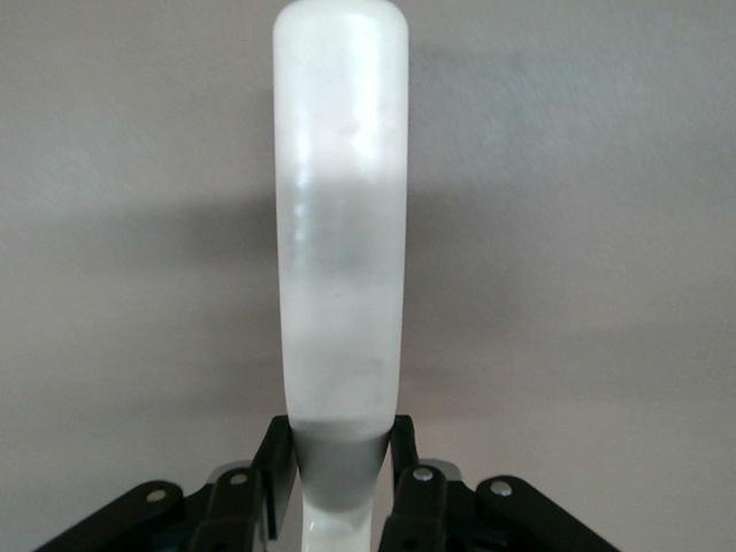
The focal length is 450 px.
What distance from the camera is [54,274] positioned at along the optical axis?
0.709ft

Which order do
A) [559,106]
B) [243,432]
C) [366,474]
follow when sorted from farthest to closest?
1. [243,432]
2. [559,106]
3. [366,474]

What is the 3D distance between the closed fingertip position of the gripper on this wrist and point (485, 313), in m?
0.086

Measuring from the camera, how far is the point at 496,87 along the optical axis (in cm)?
18.1

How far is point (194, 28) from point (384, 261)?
0.137m

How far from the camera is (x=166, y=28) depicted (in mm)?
185

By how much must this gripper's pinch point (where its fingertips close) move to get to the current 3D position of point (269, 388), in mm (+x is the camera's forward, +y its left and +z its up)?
(57, 40, 5)

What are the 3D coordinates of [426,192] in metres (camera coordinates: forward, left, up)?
(0.193, -0.024, 0.037)

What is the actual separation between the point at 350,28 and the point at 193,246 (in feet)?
0.431

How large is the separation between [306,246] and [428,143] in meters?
0.088

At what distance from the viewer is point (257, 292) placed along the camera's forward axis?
0.210m

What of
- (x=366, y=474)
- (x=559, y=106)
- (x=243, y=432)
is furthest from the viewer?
(x=243, y=432)

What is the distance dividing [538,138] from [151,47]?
168 millimetres

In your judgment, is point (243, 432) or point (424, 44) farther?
point (243, 432)

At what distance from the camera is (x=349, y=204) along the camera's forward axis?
0.123m

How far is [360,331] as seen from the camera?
0.435 feet

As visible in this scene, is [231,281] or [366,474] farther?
[231,281]

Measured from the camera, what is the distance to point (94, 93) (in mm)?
194

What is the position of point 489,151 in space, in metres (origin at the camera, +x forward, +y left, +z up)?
(0.187, -0.050, 0.053)

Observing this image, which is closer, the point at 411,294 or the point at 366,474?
the point at 366,474

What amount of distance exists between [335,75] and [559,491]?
0.216 metres

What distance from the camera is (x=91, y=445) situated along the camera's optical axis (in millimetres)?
237

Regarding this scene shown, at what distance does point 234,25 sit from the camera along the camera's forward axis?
0.183m

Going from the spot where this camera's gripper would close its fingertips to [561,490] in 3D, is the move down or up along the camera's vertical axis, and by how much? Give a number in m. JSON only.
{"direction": "down", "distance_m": 0.046}

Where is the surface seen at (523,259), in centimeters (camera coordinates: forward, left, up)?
(19.6, -6.7, 0.8)

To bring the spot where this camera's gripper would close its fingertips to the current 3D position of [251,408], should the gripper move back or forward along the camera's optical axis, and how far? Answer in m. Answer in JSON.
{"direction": "forward", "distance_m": 0.060}

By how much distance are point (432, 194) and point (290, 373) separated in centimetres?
9.9
